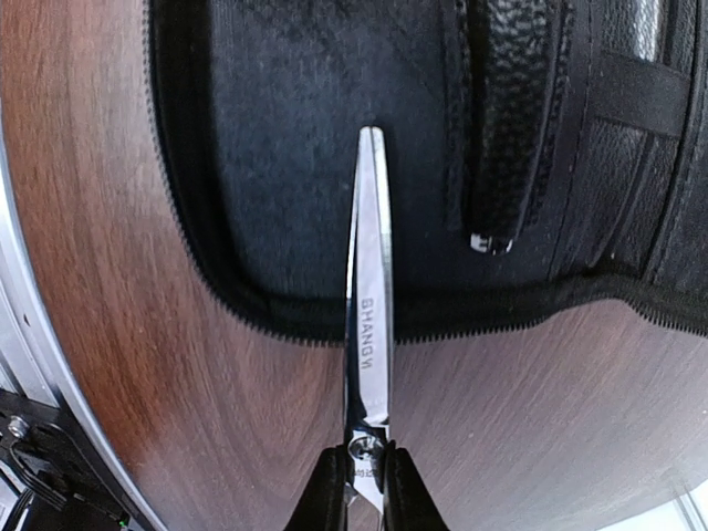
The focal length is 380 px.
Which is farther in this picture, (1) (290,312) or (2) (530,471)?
(2) (530,471)

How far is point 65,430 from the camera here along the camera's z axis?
128mm

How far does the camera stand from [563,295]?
93 mm

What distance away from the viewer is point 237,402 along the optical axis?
4.91 inches

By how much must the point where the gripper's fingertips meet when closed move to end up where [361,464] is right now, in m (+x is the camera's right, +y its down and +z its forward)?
(-0.001, -0.007, -0.012)

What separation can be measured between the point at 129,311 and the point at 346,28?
99mm

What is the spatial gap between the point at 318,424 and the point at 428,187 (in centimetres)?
9.9

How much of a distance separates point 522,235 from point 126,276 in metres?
0.108

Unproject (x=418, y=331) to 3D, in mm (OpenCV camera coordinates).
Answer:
(15, 17, 91)

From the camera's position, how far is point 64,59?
6.2 centimetres

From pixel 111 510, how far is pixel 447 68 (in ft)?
0.901

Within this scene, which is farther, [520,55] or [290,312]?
[290,312]

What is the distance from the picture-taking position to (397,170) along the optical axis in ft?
0.252

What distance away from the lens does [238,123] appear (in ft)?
0.222

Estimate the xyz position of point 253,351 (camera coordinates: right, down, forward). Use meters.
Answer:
(-0.033, 0.027, 0.111)

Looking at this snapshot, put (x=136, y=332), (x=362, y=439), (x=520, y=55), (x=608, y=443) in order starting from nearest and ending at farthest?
(x=520, y=55) → (x=362, y=439) → (x=136, y=332) → (x=608, y=443)

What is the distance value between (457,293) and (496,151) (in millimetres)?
38

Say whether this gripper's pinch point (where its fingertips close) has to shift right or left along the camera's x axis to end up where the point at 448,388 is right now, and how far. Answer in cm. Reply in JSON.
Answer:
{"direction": "right", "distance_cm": 3.0}

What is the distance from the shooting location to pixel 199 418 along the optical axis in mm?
130

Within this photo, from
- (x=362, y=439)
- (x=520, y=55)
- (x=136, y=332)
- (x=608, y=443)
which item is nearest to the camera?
(x=520, y=55)

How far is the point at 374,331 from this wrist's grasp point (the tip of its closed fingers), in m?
0.043

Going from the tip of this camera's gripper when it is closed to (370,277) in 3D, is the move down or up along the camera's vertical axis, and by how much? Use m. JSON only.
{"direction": "up", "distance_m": 0.052}

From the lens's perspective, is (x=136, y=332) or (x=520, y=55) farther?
(x=136, y=332)

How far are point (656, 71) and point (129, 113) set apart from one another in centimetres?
12.5

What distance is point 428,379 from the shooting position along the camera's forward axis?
123 millimetres

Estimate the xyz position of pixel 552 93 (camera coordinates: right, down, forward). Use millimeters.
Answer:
(40, -35, 65)

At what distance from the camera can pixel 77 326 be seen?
104 mm
